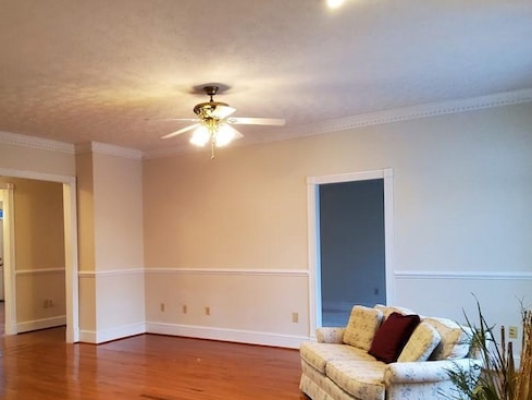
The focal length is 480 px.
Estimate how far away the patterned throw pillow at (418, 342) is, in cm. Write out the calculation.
Opposite edges: (424, 320), (398, 362)
True span ~ 33.0 cm
Span in the image = sqrt((424 - 398)**2 + (362 - 320)**2) = 49 px
Depth = focal length * true span / span in the image = 480 * 33.0 / 49 = 323.3 cm
